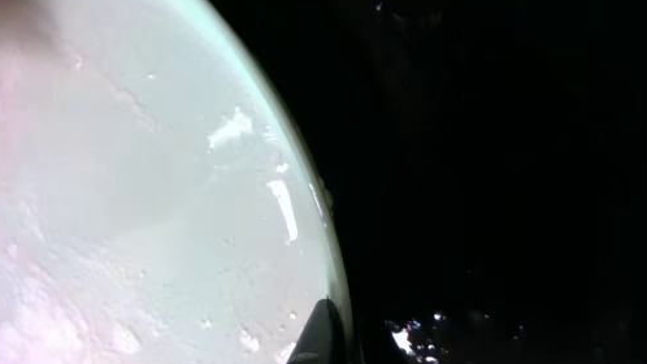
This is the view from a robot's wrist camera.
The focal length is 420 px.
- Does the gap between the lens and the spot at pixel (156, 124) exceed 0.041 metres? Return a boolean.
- true
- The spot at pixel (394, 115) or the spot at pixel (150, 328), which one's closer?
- the spot at pixel (394, 115)
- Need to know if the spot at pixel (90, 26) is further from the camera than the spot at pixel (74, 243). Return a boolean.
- false
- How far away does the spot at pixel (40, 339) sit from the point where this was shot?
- around 0.133 metres
